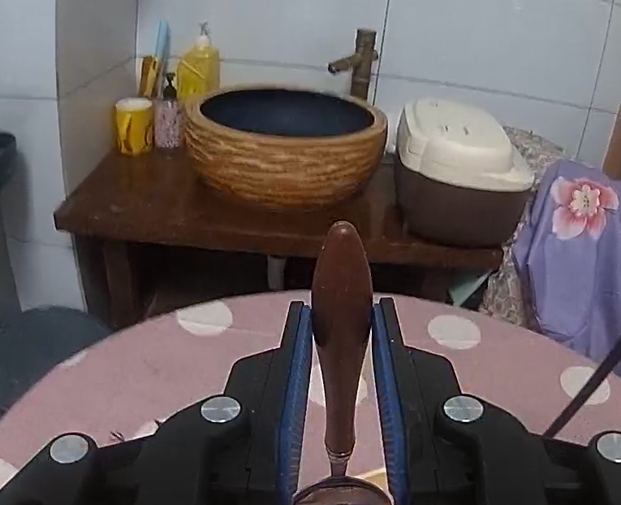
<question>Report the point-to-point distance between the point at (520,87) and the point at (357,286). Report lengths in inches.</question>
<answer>47.1</answer>
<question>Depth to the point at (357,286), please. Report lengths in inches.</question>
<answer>4.9</answer>
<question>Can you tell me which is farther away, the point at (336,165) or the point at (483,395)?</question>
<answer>point at (336,165)</answer>
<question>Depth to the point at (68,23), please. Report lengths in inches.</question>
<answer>28.4</answer>
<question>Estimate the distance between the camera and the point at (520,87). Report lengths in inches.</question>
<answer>44.1</answer>
